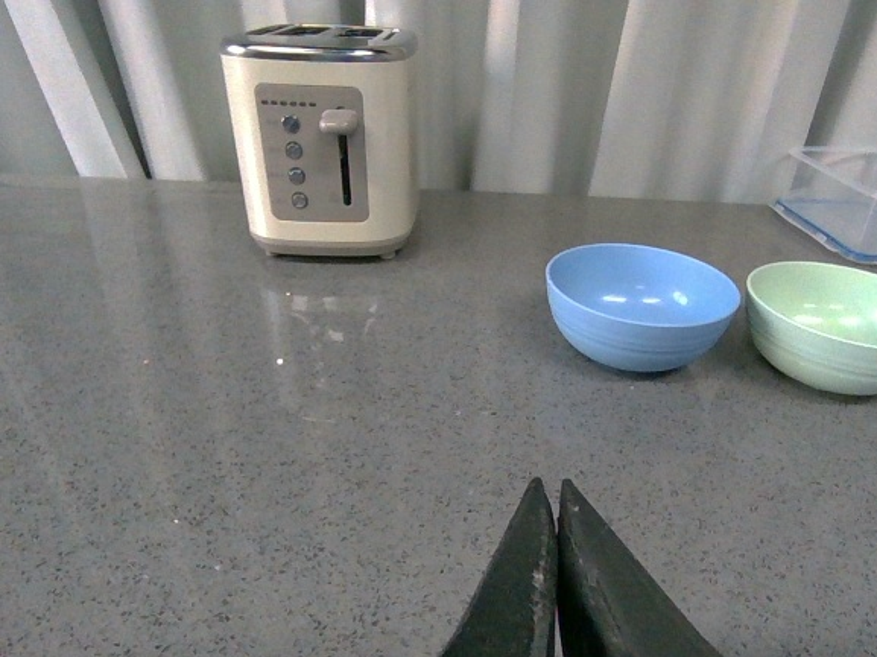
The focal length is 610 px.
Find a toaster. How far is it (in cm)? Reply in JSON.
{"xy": [322, 95], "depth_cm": 46.7}
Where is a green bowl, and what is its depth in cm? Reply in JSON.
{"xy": [856, 356], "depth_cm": 37.0}
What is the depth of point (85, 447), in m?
0.334
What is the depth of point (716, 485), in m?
0.331
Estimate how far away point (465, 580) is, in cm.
27.0
